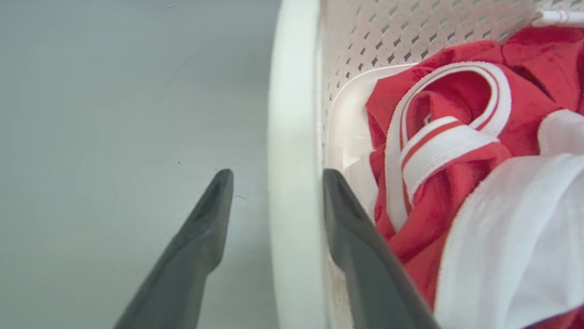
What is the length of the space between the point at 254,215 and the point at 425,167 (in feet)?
0.425

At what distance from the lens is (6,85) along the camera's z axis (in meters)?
0.229

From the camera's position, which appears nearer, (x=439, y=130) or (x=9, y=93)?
(x=439, y=130)

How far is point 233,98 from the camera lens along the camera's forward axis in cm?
23.6

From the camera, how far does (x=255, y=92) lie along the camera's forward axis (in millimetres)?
236

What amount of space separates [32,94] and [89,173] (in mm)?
84

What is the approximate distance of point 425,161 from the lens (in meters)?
0.127

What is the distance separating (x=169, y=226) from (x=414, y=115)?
18.3cm

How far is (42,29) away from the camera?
236mm

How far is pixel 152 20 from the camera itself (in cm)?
24.1

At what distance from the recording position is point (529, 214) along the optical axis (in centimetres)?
9.7

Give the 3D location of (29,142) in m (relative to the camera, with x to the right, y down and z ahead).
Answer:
(-0.210, -0.018, 0.225)

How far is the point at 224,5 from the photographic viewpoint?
0.245 m

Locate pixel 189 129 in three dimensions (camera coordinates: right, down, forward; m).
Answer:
(-0.080, -0.028, 0.232)

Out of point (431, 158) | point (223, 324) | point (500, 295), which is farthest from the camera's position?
point (223, 324)

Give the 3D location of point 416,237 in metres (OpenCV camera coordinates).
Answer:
(0.051, 0.030, 0.124)

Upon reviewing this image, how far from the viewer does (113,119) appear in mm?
230

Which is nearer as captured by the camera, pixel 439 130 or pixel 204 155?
pixel 439 130

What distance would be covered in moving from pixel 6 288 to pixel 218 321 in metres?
0.171

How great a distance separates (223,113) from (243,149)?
0.109ft

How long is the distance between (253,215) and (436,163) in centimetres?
13.3

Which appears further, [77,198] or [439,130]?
[77,198]

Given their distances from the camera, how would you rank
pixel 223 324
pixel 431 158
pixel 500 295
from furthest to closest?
pixel 223 324, pixel 431 158, pixel 500 295
